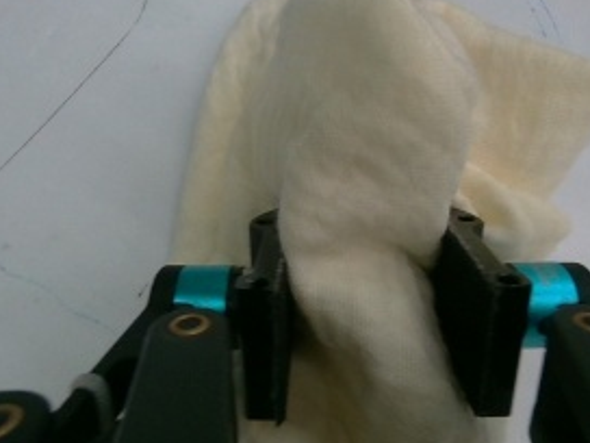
The direct distance between pixel x=493, y=135 and the cream cloth @ x=363, y=133 works out to 2.7 inches.
The estimated depth of the cream cloth @ x=363, y=133 from the camera is 3.4 inches.
Straight-line distance, pixel x=473, y=20 to pixel x=358, y=344: 4.6 inches.
Straight-line distance, pixel x=226, y=116 to pixel x=150, y=7: 2.2 inches.
The actual distance between pixel x=439, y=422 and pixel x=168, y=309 is close to 2.0 inches.
Ranking pixel x=493, y=135 and pixel x=358, y=344 by depth, the farther comes out as pixel x=493, y=135.
The estimated depth of pixel x=473, y=20 from the camera is 5.8 inches.
The camera sees pixel x=150, y=7 at a depth of 6.3 inches.
